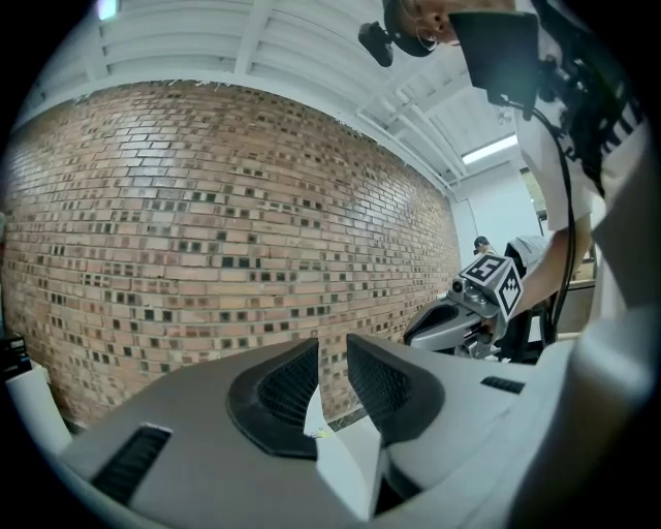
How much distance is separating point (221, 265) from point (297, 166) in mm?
722

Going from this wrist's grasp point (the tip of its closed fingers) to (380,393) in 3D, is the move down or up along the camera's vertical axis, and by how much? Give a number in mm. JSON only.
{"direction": "down", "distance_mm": 21}

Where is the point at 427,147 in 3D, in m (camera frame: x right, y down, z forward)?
(1.400, -1.668, 1.797)

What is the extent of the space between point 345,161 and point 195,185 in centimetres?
102.5

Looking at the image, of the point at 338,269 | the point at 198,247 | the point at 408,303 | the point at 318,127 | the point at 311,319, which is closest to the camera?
the point at 198,247

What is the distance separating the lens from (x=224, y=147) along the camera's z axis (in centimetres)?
65.3

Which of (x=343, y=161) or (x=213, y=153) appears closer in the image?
(x=213, y=153)

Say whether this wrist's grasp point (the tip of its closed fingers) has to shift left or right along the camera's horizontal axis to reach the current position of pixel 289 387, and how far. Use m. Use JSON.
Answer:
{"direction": "left", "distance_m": 0.036}

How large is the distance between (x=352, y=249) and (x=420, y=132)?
1.709 m

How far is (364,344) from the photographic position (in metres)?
0.096

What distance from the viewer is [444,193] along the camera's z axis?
2367 mm

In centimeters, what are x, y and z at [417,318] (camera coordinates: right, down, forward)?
(13.2, 9.1, 21.5)

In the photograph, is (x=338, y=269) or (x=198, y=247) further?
(x=338, y=269)

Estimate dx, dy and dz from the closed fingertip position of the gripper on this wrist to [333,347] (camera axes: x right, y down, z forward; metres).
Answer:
(-0.004, 0.463, 0.730)

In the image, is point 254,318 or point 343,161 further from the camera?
point 343,161

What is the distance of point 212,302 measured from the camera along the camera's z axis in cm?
56.8

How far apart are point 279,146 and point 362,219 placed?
0.747 m

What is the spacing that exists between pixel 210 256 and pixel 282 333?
495 millimetres

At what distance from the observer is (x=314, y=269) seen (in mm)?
850

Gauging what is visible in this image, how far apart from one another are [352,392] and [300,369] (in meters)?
1.131

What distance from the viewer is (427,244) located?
160.3 cm

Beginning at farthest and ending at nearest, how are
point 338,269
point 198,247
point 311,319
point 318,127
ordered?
point 318,127
point 338,269
point 311,319
point 198,247

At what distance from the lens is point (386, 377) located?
0.216 feet

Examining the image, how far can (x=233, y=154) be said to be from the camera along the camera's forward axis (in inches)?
26.78

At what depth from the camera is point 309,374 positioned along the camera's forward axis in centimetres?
10.2

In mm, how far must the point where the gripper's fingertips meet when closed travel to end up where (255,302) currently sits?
683

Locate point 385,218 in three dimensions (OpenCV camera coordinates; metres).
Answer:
(0.449, -0.348, 1.253)
